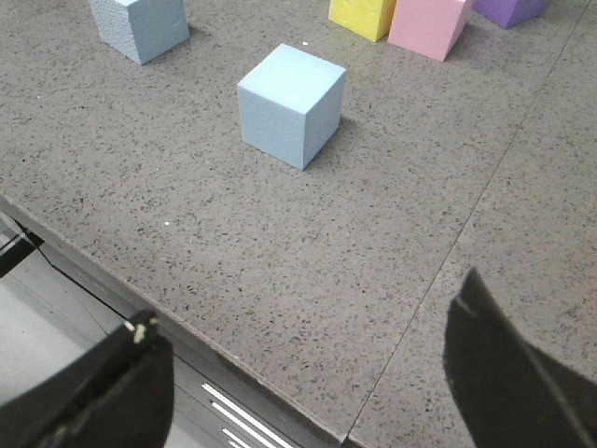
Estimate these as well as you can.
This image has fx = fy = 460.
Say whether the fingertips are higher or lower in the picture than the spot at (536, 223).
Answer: lower
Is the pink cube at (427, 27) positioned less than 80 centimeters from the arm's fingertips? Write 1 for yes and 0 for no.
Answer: 1
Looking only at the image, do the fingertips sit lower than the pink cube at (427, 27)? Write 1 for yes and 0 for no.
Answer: 1
